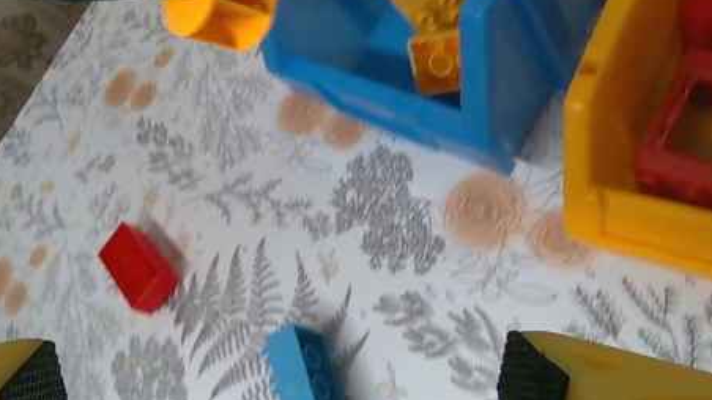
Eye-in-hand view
- To push the square red plastic brick seen at (140, 273) away from the gripper, which side of it should your hand go on, right or left, as seen from the camera? Format: JSON
- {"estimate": "right"}
- From the viewpoint of someone looking back toward the camera, is the blue brick seen at (306, 383) left of the square red plastic brick seen at (140, 273)? Format: JSON
- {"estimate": "yes"}
